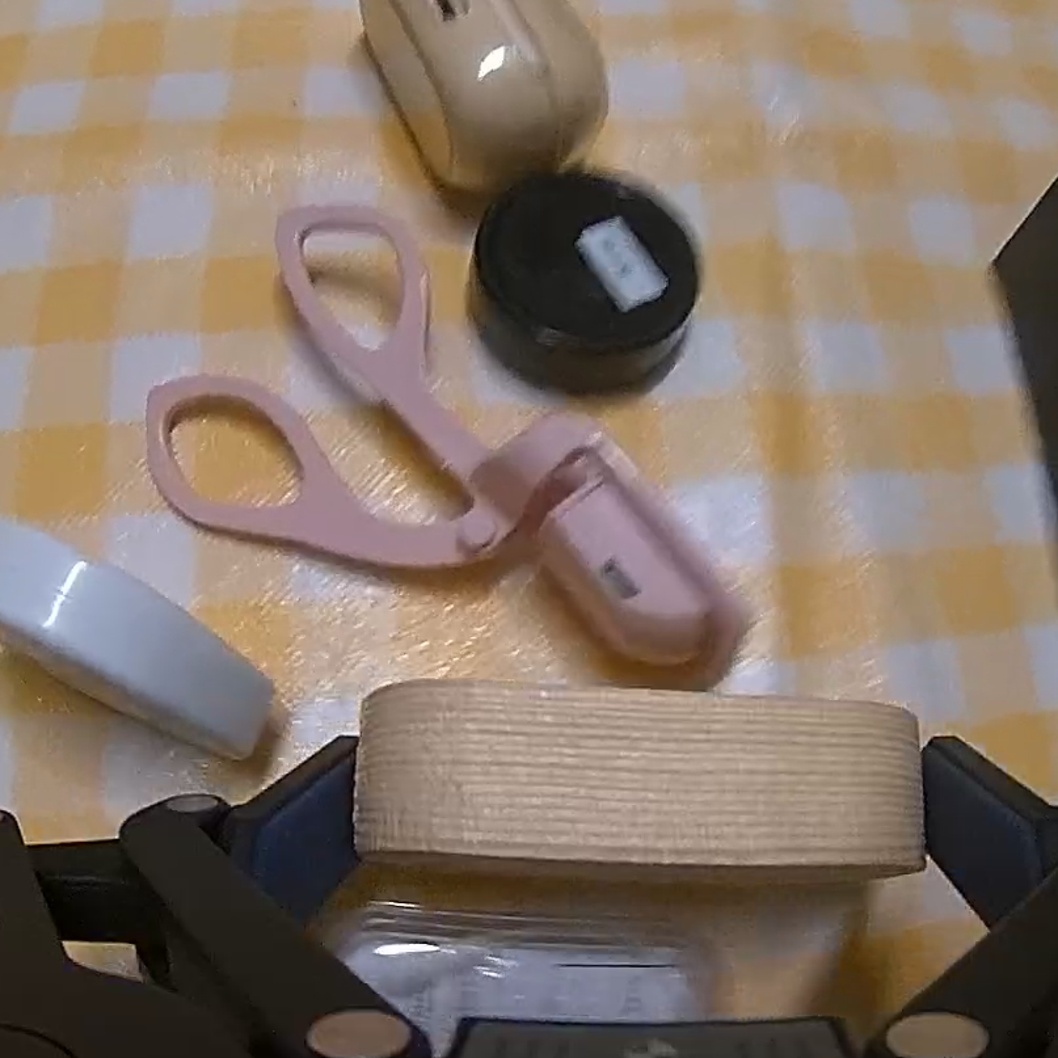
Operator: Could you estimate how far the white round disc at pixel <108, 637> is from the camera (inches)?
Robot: 4.9 in
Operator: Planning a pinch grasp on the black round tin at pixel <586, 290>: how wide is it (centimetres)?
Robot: 4.8 cm
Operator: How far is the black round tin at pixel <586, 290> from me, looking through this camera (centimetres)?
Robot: 19.7 cm
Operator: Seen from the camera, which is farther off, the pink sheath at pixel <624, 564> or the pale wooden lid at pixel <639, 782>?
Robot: The pink sheath
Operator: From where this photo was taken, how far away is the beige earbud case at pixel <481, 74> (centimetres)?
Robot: 18.8 cm
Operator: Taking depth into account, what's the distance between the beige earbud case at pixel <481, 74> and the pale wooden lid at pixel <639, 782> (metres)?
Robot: 0.147 m
